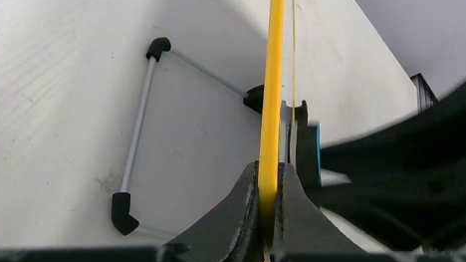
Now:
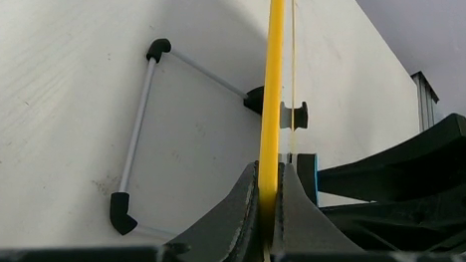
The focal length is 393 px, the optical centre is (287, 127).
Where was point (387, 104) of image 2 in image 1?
[387, 104]
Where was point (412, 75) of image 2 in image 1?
[412, 77]
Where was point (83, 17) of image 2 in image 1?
[86, 15]
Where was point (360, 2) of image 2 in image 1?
[360, 3]
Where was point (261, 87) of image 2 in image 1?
[261, 85]
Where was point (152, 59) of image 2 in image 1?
[152, 58]
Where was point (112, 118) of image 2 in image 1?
[114, 116]
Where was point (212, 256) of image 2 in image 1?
on the gripper
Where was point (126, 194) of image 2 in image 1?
[128, 194]
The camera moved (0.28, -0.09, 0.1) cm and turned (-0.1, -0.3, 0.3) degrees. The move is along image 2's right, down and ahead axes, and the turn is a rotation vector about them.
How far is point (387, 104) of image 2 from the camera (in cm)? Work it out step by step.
In image 1: (387, 104)
Lens distortion: small
Corrected for the turn = (387, 104) rotated by (0.1, 0.3, -0.3) degrees = (389, 103)
Parallax in x = 389 − 387 = 2 px, too small to triangulate
Estimated depth ≈ 68.6 cm
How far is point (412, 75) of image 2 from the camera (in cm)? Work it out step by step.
In image 1: (412, 77)
Lens distortion: small
Corrected for the turn = (412, 77) rotated by (0.1, 0.3, -0.3) degrees = (414, 76)
Parallax in x = 414 − 412 = 2 px, too small to triangulate
Estimated depth ≈ 93.3 cm
